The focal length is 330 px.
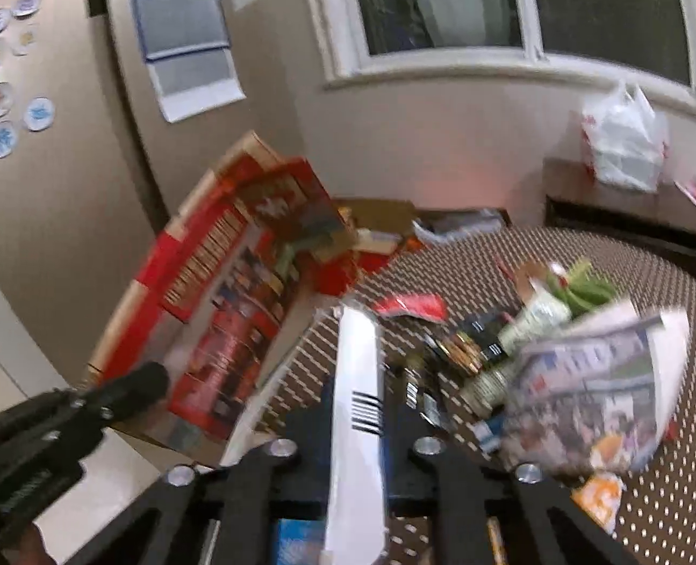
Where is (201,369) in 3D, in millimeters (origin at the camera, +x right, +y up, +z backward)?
(-76, -44, -155)

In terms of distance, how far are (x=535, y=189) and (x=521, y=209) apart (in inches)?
4.02

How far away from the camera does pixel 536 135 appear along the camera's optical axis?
0.924 m

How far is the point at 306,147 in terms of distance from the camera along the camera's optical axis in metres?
1.437

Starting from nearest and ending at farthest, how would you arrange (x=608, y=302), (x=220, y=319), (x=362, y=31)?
(x=220, y=319)
(x=608, y=302)
(x=362, y=31)

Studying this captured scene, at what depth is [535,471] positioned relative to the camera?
0.062m

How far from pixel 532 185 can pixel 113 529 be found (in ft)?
4.230

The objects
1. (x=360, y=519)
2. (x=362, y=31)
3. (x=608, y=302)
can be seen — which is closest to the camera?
(x=360, y=519)

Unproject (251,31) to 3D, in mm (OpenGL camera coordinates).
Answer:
(-445, 1171, -1162)

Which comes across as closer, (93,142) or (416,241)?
(93,142)

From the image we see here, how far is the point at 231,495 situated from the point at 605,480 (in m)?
0.181

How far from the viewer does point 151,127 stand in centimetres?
64.9

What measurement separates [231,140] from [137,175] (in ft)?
1.037

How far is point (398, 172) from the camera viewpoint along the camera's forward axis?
129.7 cm

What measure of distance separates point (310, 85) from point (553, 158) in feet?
3.272

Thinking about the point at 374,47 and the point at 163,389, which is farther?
the point at 374,47

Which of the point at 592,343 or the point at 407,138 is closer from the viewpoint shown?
the point at 592,343

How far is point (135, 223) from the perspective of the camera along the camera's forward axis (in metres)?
0.677

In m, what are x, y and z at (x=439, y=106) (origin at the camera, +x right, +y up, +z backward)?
(0.329, 0.642, -1.049)

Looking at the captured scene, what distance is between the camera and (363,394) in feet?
0.328

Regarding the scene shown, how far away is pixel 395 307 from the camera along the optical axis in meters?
0.313

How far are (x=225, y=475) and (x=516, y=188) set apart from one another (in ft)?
4.138

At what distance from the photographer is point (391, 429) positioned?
0.289 feet
